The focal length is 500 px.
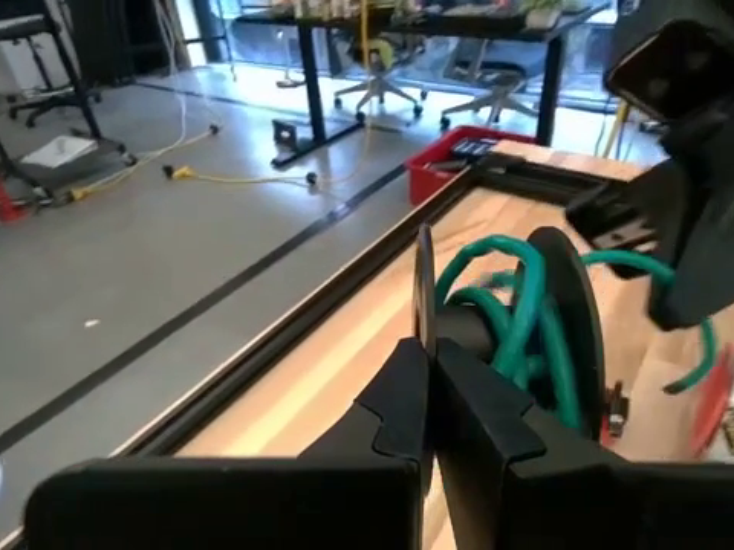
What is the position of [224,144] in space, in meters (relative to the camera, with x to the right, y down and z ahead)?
(-0.970, -0.887, 3.376)

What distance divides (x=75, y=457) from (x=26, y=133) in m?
3.242

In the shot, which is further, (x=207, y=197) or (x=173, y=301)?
(x=207, y=197)

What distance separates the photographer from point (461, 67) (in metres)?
3.218

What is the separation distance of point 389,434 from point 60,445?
1.675 meters

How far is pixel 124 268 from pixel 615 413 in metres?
2.225

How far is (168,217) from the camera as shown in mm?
2568

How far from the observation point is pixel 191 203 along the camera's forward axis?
8.756ft

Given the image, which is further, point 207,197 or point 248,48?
point 248,48

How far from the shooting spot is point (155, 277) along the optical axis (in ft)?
6.945

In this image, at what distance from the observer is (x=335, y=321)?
498 mm

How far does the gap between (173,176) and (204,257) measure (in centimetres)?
102.1

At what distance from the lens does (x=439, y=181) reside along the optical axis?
2.356m

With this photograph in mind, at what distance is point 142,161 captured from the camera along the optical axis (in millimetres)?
3232

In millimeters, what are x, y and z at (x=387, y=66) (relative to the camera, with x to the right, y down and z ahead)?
(145, -1469, 3485)

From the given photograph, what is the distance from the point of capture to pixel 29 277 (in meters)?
2.181

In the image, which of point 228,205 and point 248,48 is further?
point 248,48

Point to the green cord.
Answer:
[516, 313]
